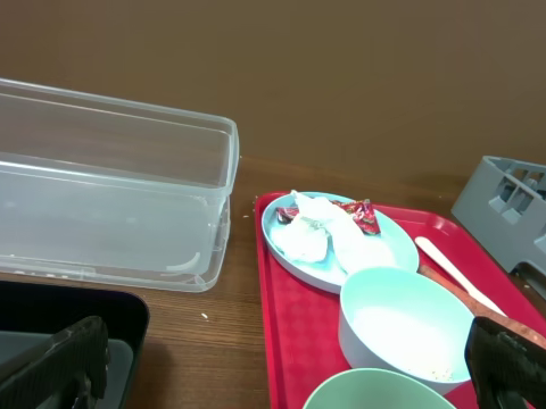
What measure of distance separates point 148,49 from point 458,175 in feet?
1.814

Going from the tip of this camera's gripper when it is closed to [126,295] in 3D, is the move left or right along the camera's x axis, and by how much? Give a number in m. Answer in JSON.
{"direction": "left", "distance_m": 0.105}

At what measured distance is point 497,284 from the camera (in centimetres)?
41.9

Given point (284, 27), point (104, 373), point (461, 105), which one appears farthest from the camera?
point (461, 105)

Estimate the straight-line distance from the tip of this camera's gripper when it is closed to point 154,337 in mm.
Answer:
226

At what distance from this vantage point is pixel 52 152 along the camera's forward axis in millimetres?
448

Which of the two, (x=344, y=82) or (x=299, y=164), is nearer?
(x=344, y=82)

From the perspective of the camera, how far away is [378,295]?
0.341 meters

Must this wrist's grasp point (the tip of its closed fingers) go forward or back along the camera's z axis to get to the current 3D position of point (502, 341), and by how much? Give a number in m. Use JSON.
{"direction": "back", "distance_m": 0.018}

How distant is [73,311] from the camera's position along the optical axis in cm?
26.5

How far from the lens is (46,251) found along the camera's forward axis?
1.045 feet

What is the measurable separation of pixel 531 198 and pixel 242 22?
1.485 feet

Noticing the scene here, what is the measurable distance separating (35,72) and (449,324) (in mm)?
618

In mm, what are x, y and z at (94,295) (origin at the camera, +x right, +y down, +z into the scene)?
(-123, 64, 261)

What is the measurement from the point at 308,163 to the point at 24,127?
0.397 meters

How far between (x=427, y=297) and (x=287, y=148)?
1.174 feet

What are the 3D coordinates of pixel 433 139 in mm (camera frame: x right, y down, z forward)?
(275, -111, 615)

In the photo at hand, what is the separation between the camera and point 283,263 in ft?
1.226

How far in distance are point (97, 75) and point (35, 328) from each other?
0.402 m

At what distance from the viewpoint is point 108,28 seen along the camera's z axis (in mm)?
518

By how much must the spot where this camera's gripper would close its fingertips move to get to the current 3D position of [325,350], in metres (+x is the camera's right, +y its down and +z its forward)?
(0.040, 0.087, 0.207)

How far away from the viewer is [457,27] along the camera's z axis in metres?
0.529

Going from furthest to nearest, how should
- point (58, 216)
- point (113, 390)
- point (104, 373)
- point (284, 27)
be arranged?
point (284, 27)
point (58, 216)
point (113, 390)
point (104, 373)

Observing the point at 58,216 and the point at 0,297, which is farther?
the point at 58,216

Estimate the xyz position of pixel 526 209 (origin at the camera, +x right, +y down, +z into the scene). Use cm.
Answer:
(32.7, 0.7, 45.7)

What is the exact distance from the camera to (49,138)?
1.433 feet

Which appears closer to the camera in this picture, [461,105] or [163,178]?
[163,178]
